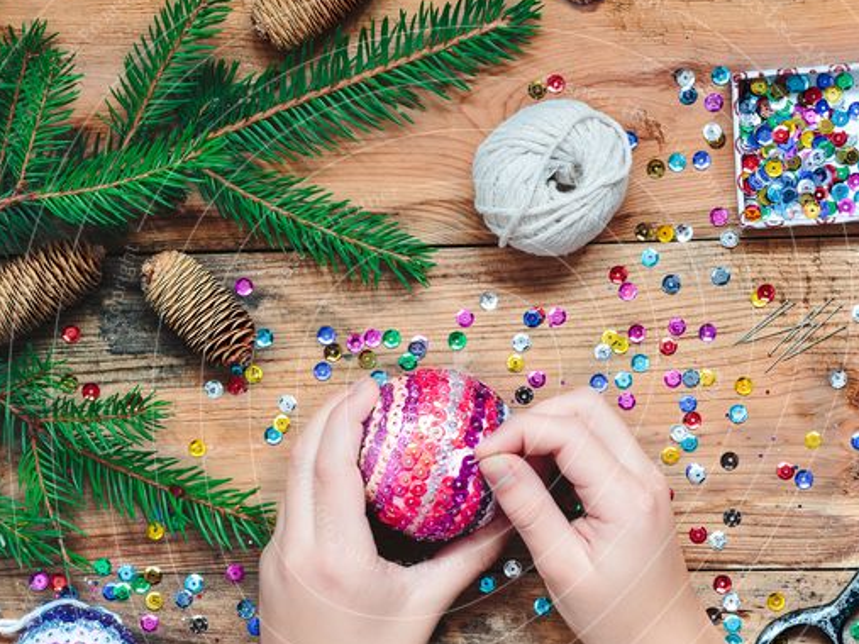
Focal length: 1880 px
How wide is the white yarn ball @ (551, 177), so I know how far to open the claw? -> 0.076 metres.
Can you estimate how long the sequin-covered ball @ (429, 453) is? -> 0.076 metres.
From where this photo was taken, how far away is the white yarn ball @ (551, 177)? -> 0.872 metres.
